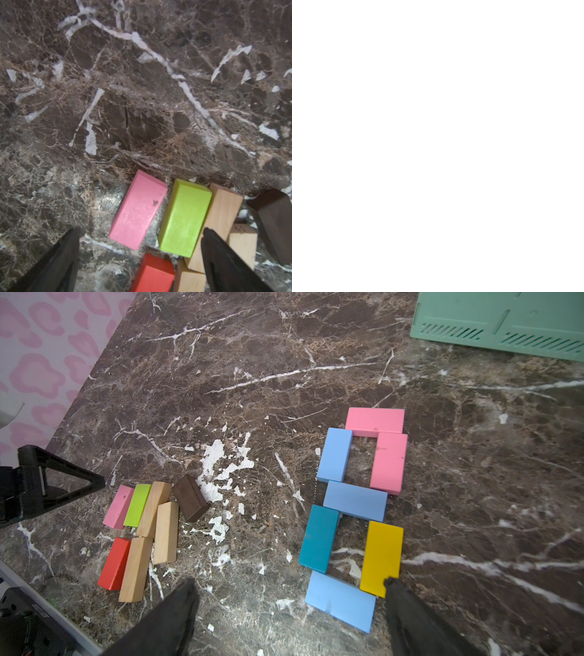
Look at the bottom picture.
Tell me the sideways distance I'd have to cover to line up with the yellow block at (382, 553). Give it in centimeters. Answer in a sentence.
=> The left/right displacement of the yellow block at (382, 553) relative to the tool tip is 8.6 centimeters right.
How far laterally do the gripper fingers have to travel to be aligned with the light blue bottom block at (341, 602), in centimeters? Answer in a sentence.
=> The TCP must translate sideways to align with the light blue bottom block at (341, 602), by 4.7 centimeters right.
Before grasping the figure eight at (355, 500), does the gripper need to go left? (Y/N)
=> N
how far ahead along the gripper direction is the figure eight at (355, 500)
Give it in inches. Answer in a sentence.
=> For the fingertips to be even with the figure eight at (355, 500), the arm must advance 4.6 inches.
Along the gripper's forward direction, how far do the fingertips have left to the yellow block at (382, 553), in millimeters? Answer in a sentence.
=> Measured along the approach axis, the fingertips are short of the yellow block at (382, 553) by 78 millimeters.
